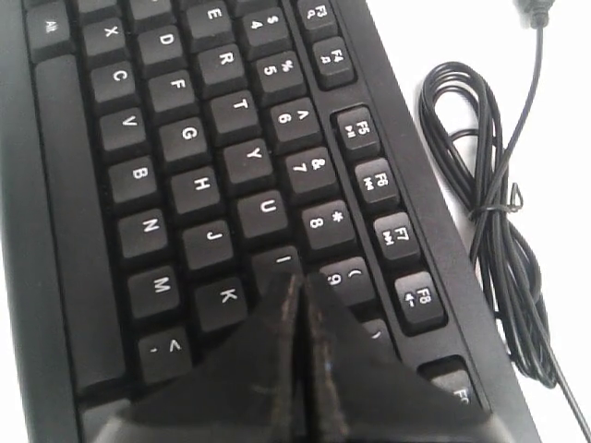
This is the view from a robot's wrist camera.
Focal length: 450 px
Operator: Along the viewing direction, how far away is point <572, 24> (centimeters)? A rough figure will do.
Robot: 19 centimeters
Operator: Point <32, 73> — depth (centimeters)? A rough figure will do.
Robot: 17 centimeters
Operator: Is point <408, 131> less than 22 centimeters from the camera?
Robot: yes
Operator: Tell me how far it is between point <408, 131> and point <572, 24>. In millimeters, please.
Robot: 96 millimeters
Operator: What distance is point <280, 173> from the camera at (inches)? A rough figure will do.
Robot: 6 inches
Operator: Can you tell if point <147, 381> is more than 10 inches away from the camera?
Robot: no
